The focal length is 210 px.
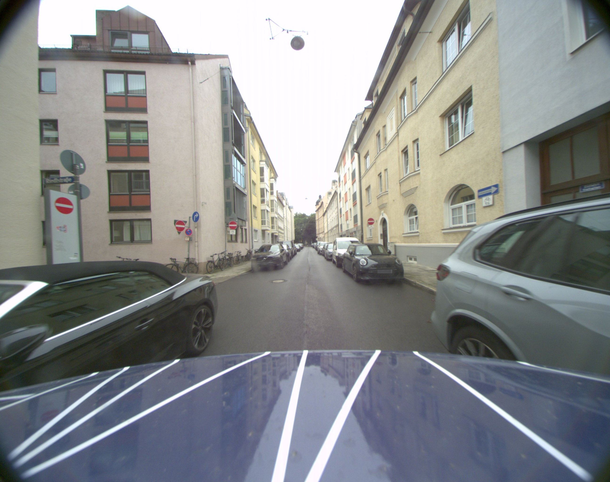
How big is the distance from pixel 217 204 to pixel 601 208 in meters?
15.3

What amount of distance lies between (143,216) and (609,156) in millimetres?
16500

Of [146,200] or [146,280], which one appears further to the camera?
[146,200]

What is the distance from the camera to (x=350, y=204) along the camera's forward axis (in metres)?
28.7

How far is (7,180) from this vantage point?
4267mm

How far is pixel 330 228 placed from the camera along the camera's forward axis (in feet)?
188

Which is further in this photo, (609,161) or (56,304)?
(609,161)

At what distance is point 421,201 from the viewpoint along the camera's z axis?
10.8 m

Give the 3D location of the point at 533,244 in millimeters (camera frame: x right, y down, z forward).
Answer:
(1666, 10, 1571)

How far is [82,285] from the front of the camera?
200 cm

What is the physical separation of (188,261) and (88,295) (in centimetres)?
1074

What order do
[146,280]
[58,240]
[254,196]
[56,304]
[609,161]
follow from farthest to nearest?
[254,196], [58,240], [609,161], [146,280], [56,304]

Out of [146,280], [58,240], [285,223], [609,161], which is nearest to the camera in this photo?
[146,280]

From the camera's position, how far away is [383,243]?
17.1 metres

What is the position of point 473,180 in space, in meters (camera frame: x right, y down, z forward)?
(5.74, -2.16, 7.37)

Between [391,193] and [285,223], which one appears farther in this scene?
[285,223]

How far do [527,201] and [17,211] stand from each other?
1174 cm

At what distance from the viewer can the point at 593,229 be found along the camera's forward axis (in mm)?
1324

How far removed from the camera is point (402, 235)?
13.1 meters

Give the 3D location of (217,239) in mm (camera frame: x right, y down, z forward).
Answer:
(-5728, -228, 13861)

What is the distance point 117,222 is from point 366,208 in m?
18.9

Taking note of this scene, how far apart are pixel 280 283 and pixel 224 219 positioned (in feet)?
27.5

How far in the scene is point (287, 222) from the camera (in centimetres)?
6129
